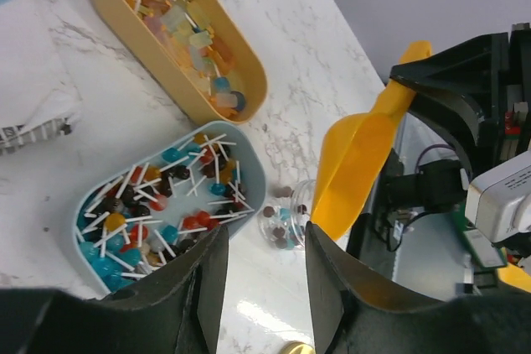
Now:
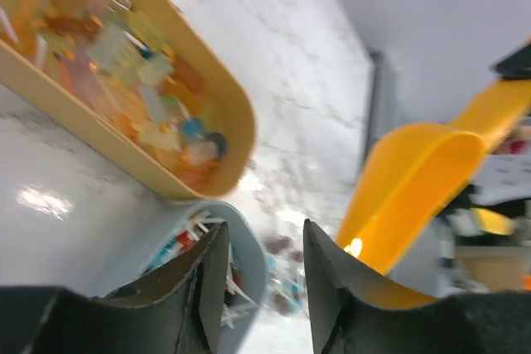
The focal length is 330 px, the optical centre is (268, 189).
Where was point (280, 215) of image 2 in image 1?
[284, 170]
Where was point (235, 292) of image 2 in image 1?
[239, 201]
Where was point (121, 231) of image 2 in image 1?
[164, 137]
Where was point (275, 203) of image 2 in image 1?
[281, 161]
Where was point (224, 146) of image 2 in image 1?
[243, 102]
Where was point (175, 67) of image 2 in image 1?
[214, 41]
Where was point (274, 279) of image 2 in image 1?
[274, 212]
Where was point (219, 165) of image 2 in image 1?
[238, 113]
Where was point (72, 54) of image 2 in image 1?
[152, 15]
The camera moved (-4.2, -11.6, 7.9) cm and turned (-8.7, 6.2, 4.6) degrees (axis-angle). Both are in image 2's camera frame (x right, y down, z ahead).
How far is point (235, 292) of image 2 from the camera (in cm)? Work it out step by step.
Match in image 1: (239, 201)
Lens distortion: small
Without the rotation = (239, 201) rotated by (8.7, -6.2, -4.6) degrees = (201, 154)
Parallax in y = 154 - 292 = -138 px
Pixels from centre = 154 - 189 = -35 px
Depth = (focal length * move down - pixels from centre * move ahead) / parallax = (330 * (-11.6) - (-35) * 7.9) / (-138) = (-3828 - (-276.5)) / (-138) = -3551.5 / (-138) = 25.7 cm
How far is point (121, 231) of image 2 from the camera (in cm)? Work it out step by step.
Match in image 1: (164, 137)
Lens distortion: small
Without the rotation = (164, 137) rotated by (8.7, -6.2, -4.6) degrees = (112, 91)
Parallax in y = 91 - 231 = -140 px
Pixels from centre = 91 - 189 = -98 px
Depth = (focal length * move down - pixels from centre * move ahead) / parallax = (330 * (-11.6) - (-98) * 7.9) / (-140) = (-3828 - (-774.2)) / (-140) = -3053.8 / (-140) = 21.8 cm
